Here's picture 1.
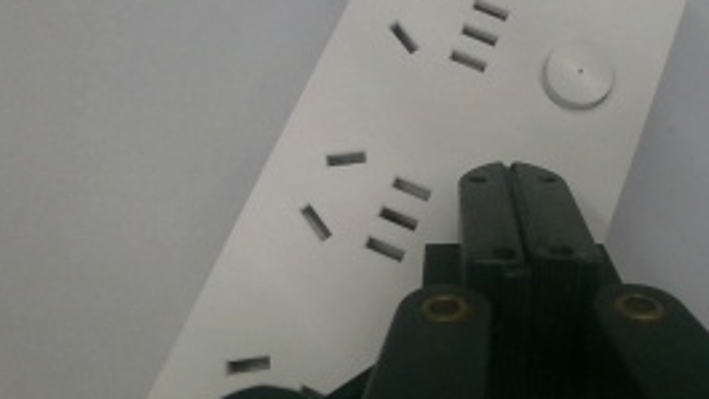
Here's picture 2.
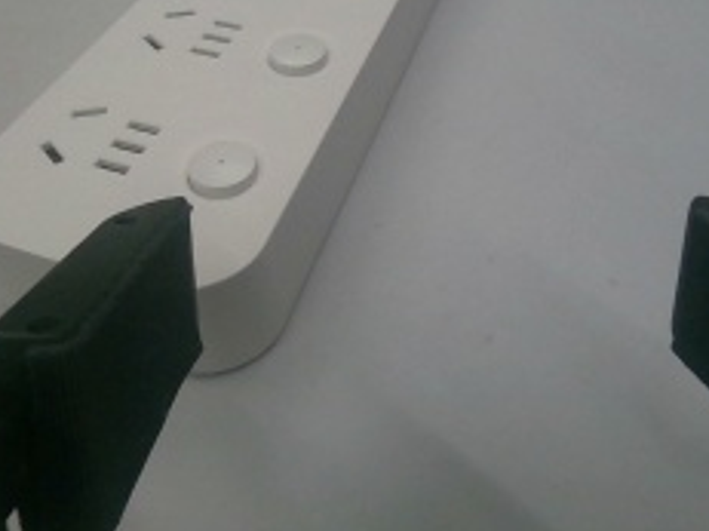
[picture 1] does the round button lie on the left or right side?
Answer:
Right
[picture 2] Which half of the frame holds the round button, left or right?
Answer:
Left
